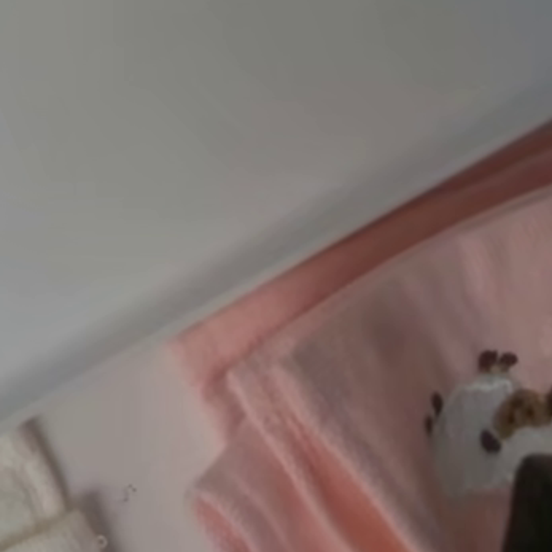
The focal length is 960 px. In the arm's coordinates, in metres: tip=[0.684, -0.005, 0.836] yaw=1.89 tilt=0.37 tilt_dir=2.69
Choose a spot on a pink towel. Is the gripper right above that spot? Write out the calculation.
Pink towel: pixel (325, 513)
Where the gripper would land: (61, 345)
Error right in the picture ≈ 0.061 m
Error up in the picture ≈ -0.043 m
Picture right, in the arm's axes = (cos(yaw), sin(yaw)) = (cos(1.89), sin(1.89)) = (-0.314, 0.949)
Picture up, in the arm's axes = (-sin(yaw), cos(yaw)) = (-0.949, -0.314)
Move = error right × picture right + error up × picture up = 0.061 × (-0.314, 0.949) + (-0.043) × (-0.949, -0.314) = (0.022, 0.071) m
New position = tip + move = (0.684, -0.005) + (0.022, 0.071) = (0.706, 0.066) m
Distance to move = √(0.022² + 0.071²) = 0.074 m
Lined up (within 0.02 m)? 0.074 ≥ 0.02, so no
